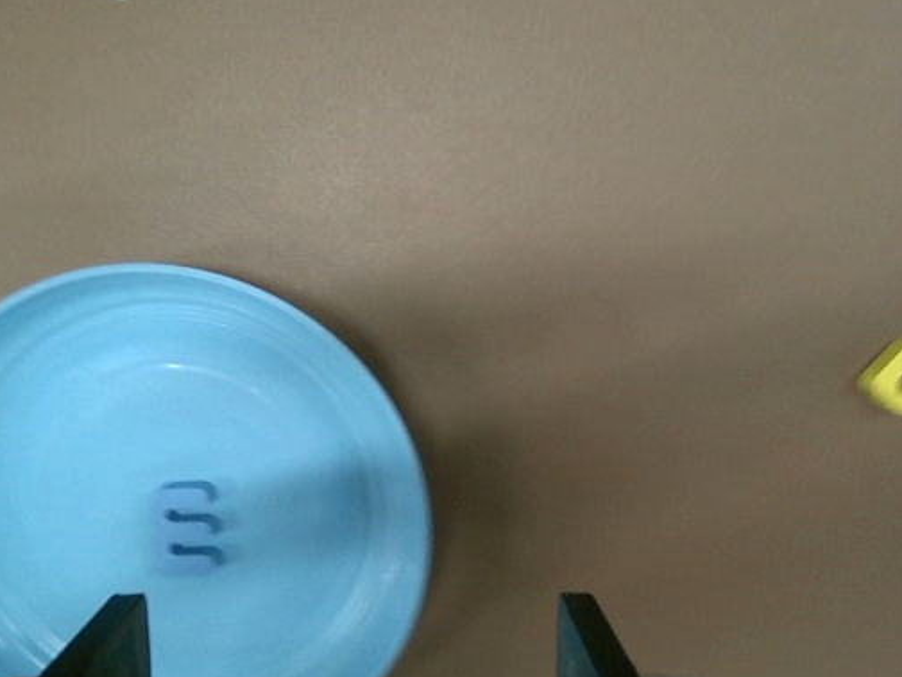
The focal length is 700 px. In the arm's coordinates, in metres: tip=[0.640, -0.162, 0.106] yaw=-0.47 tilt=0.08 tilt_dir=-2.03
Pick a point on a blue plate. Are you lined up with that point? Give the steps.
Blue plate: pixel (18, 430)
Where the gripper would land: (371, 468)
Error right in the picture ≈ -0.134 m
Error up in the picture ≈ 0.016 m
Picture right, in the arm's axes = (cos(yaw), sin(yaw)) = (cos(-0.47), sin(-0.47)) = (0.892, -0.453)
Picture up, in the arm's axes = (-sin(yaw), cos(yaw)) = (0.453, 0.892)
Move = error right × picture right + error up × picture up = -0.134 × (0.892, -0.453) + 0.016 × (0.453, 0.892) = (-0.112, 0.075) m
Goal = tip + move = (0.640, -0.162) + (-0.112, 0.075) = (0.528, -0.087) m
Distance to move = √((-0.112)² + 0.075²) = 0.135 m
Lined up (within 0.02 m)? 0.135 ≥ 0.02, so no
